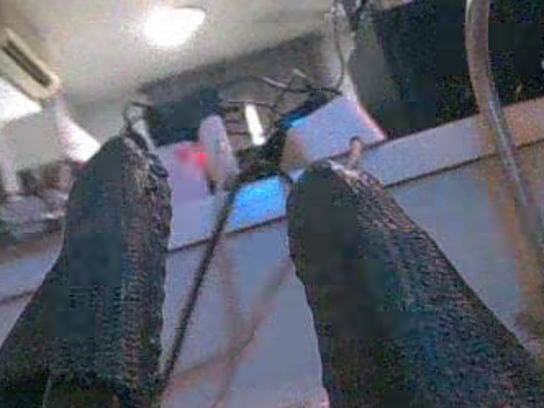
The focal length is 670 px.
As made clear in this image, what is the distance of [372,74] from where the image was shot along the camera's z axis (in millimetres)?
770

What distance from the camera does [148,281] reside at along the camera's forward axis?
76mm

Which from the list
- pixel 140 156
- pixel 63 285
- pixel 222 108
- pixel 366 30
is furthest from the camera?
pixel 366 30

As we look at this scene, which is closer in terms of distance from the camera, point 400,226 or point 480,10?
point 400,226

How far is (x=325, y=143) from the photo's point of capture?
22.04 inches

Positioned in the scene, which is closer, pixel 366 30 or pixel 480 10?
pixel 480 10

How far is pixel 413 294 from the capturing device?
7.2cm

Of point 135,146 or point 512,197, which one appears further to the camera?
point 512,197

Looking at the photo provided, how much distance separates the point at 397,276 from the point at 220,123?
1.737ft

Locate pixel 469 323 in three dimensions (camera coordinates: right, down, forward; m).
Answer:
(0.019, 0.012, 0.070)

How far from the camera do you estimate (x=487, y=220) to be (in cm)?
59.7

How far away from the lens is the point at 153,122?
636mm

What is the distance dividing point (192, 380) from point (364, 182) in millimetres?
504

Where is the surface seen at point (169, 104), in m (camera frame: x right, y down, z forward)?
(-0.100, -0.096, 0.634)

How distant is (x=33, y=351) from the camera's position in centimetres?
6.3

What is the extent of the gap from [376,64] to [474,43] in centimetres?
22.4

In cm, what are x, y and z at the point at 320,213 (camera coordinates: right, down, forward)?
(0.6, 0.1, 9.3)

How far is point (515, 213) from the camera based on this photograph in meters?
0.60

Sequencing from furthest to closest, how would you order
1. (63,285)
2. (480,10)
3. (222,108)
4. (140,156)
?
(222,108) → (480,10) → (140,156) → (63,285)

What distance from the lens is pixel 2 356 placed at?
2.57 inches

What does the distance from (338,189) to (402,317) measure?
0.03 m
